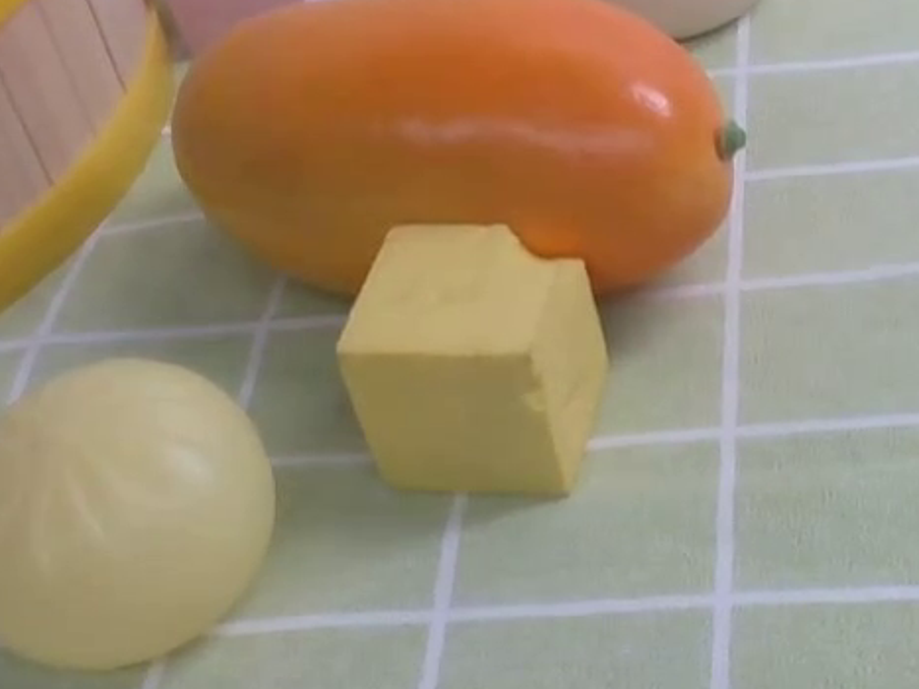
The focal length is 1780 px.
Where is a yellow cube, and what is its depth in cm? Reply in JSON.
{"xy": [469, 353], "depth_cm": 29.3}
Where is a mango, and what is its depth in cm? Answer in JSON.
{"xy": [461, 126], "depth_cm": 31.2}
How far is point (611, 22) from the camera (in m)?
0.319
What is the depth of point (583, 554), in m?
0.303
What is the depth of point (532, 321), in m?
0.296
